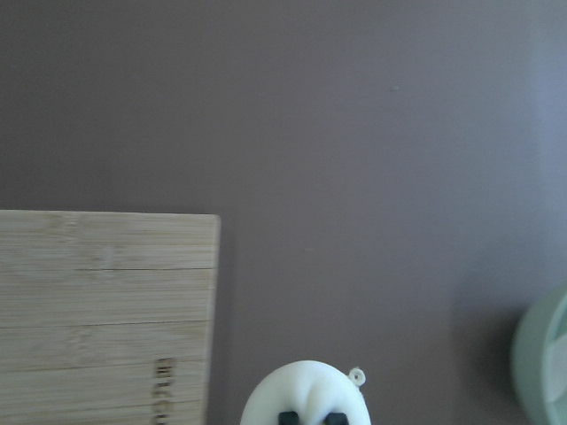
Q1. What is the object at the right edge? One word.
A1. Bowl

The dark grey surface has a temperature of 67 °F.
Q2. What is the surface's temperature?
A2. 67 °F

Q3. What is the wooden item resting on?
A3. The wooden board is resting on the dark grey surface.

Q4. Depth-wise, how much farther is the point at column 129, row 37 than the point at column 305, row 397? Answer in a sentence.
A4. It's 109 millimetres deeper.

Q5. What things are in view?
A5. Wooden board, white rounded object, pale green bowl, dark grey surface

